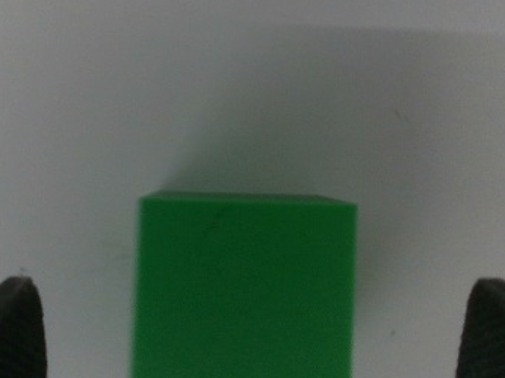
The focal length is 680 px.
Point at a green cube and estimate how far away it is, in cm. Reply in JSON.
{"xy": [245, 307], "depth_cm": 15.4}
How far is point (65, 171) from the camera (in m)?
0.191
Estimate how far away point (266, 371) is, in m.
0.153
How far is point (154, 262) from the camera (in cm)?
15.6
